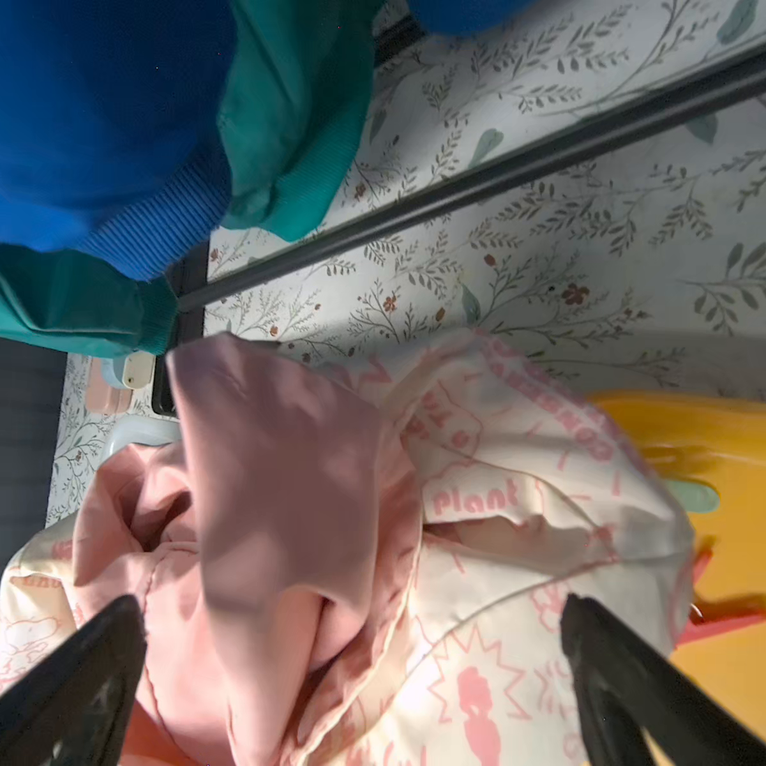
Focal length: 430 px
Operator: How far does the TCP still need to travel forward to reach the level of the red clothespin in metres? Just the number.
Robot: 0.075
Operator: In this picture, the red clothespin is left of the gripper or right?
Robot: right
